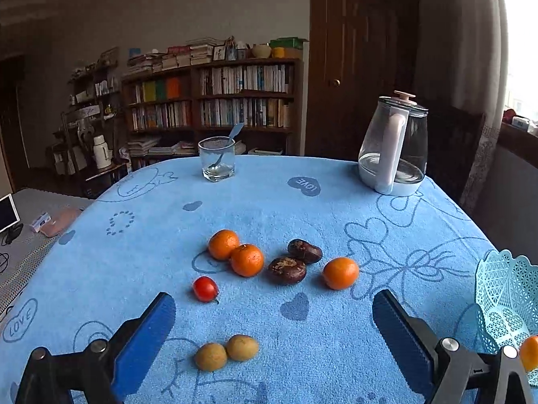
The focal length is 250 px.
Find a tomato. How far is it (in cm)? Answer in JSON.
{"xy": [206, 290], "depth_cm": 24.3}
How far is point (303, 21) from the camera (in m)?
1.383
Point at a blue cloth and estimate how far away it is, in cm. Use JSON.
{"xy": [324, 402], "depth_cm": 16.5}
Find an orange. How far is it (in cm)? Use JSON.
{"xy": [246, 259], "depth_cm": 27.3}
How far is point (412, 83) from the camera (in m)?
1.317
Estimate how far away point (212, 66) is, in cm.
156.4
